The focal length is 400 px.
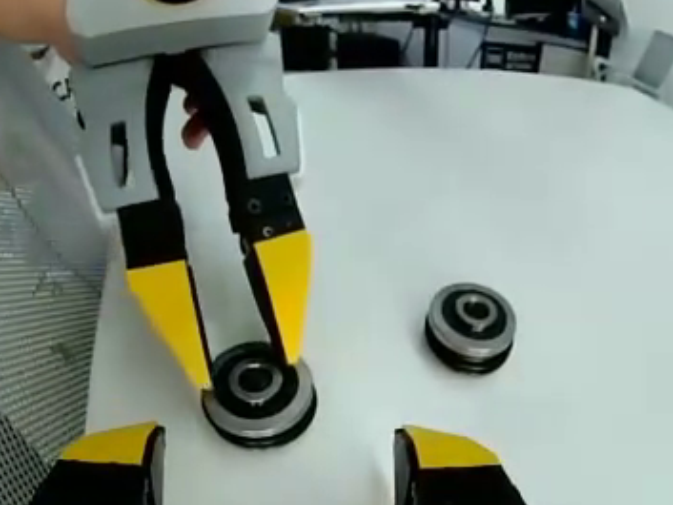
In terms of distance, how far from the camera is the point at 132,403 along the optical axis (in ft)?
0.479

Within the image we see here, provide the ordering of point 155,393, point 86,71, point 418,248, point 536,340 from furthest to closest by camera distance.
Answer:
point 418,248, point 536,340, point 155,393, point 86,71

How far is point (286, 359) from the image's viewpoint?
143 millimetres

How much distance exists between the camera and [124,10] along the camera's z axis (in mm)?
95

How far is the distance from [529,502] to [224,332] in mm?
153

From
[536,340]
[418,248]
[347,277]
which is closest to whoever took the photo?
[536,340]

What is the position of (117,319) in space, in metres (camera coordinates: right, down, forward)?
(-0.110, 0.036, 0.181)

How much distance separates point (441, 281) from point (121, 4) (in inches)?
7.74

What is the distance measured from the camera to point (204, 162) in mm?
323

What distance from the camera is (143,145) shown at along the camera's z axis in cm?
12.6

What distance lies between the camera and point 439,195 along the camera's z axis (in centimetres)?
29.1

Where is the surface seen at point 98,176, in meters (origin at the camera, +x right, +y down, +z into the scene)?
(-0.082, -0.026, 0.120)

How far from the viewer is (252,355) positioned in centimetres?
15.0

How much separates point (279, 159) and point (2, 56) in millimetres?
234

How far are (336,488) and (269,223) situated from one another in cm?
9.9

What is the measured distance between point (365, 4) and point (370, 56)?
1808mm

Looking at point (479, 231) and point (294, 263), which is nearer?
point (294, 263)

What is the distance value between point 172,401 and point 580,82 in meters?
0.956

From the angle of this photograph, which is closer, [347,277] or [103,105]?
[103,105]

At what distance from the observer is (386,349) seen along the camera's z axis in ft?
0.589

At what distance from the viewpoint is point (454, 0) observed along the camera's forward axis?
2.119 meters

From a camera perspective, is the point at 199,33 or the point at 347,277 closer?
the point at 199,33

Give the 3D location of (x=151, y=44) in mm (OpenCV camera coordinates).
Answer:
(-64, -74, 118)
